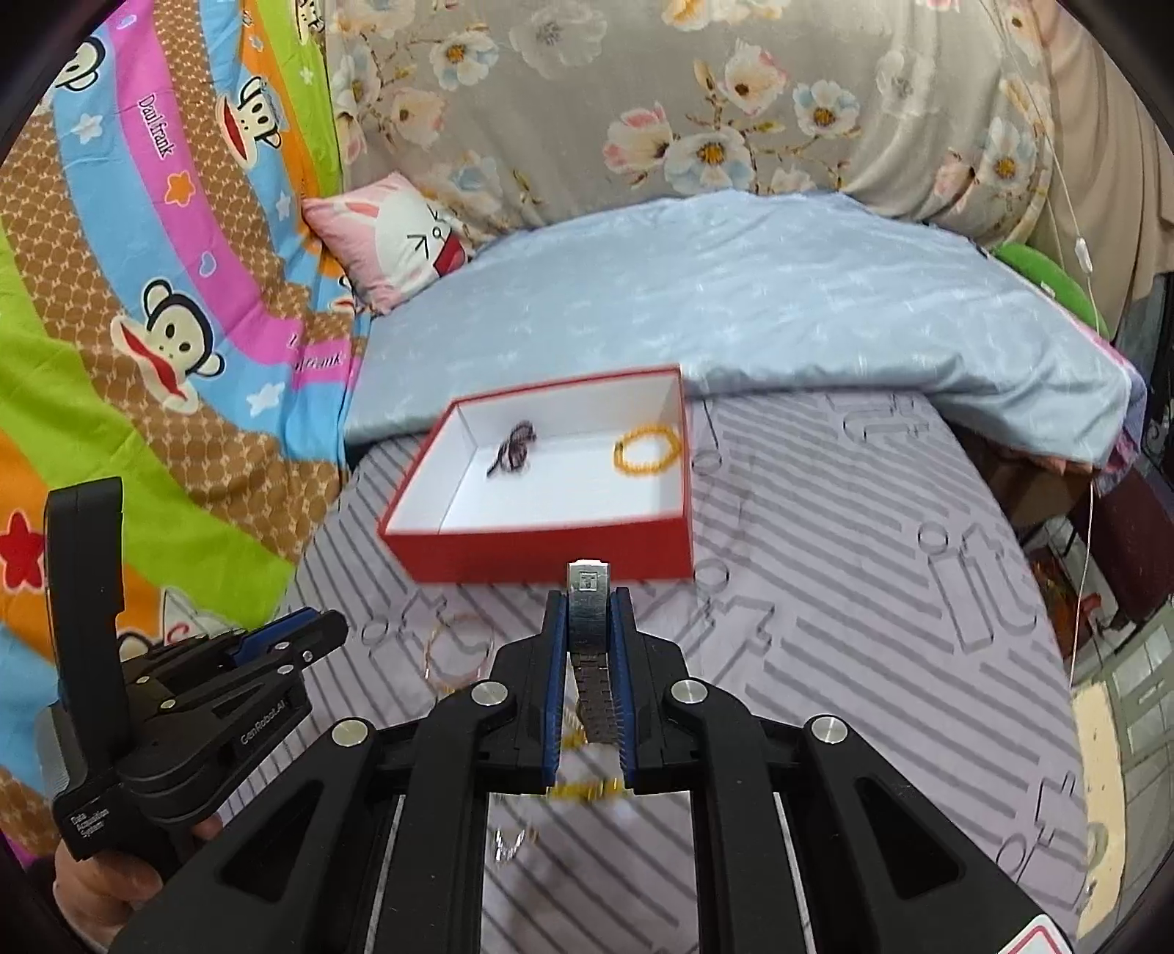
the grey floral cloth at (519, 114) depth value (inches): 31
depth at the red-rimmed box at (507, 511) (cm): 40
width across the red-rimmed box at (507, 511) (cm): 24
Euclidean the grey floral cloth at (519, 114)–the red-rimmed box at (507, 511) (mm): 1001
